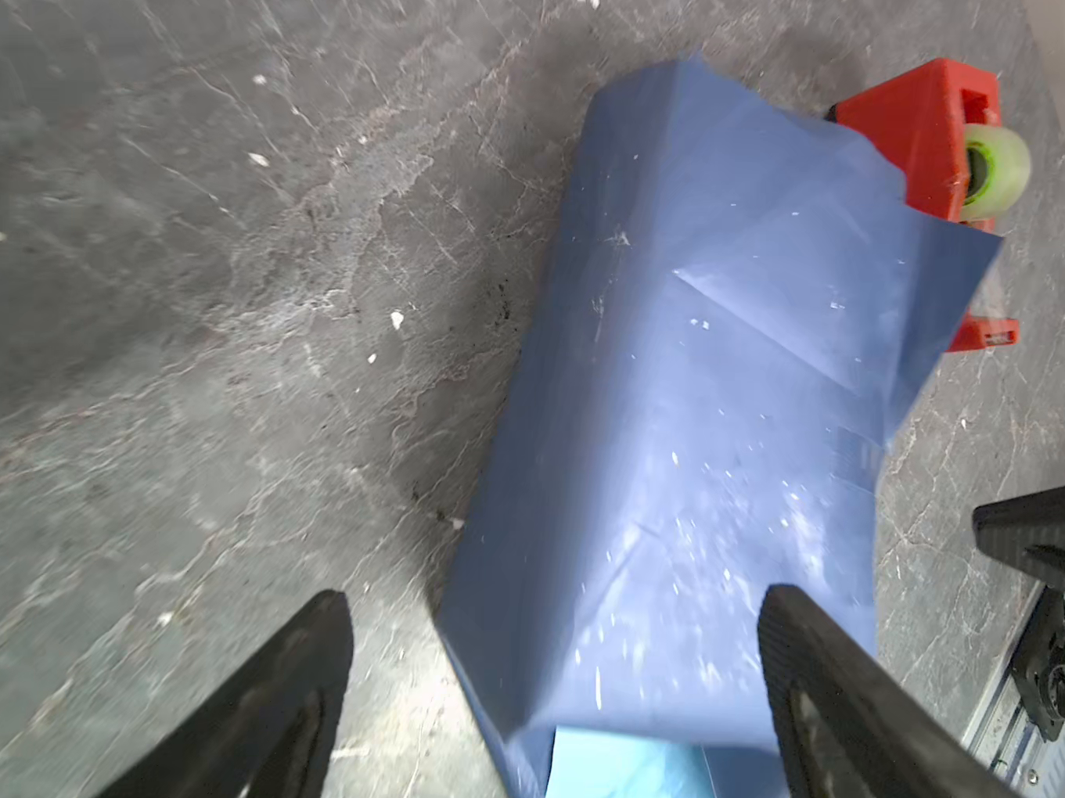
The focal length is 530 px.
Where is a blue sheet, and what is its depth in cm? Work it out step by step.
Position in the image: (755, 302)
Opposite edges: (623, 734), (811, 120)
Size in pixels = √((811 - 623)² + (734 - 120)²) = 642 px
Actual size ≈ 19.9 cm
Depth = focal length × actual size / size in pixels = 530 × 19.9 / 642 = 16.4 cm
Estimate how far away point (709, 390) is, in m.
0.17
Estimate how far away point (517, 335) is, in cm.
22.4
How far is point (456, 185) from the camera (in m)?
0.22
